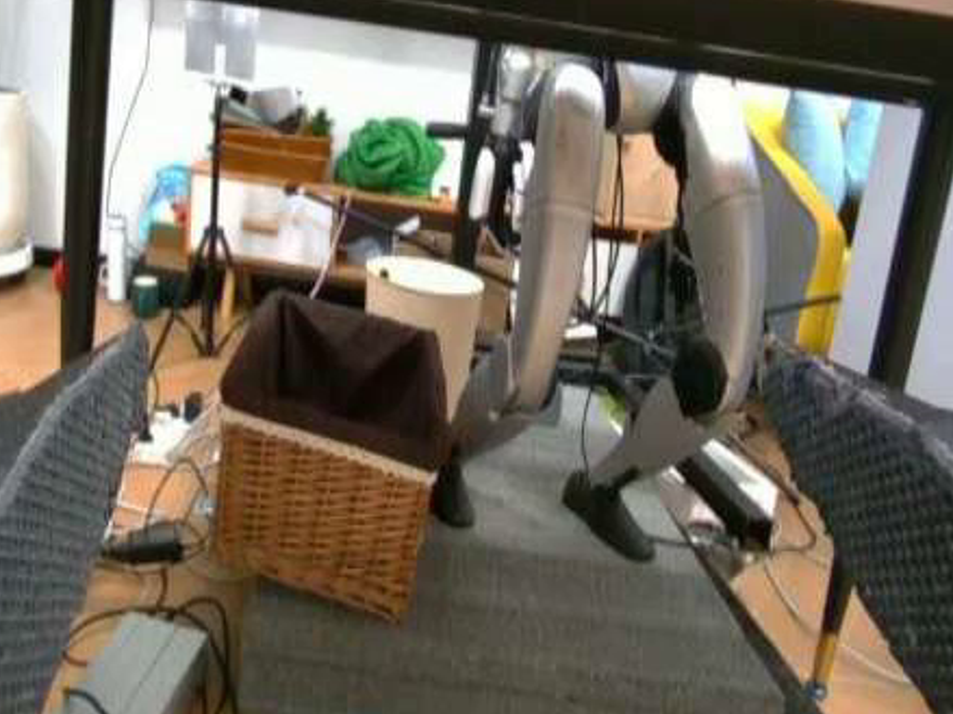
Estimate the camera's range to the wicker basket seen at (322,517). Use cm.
98.2 centimetres
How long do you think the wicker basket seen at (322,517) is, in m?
0.286 metres
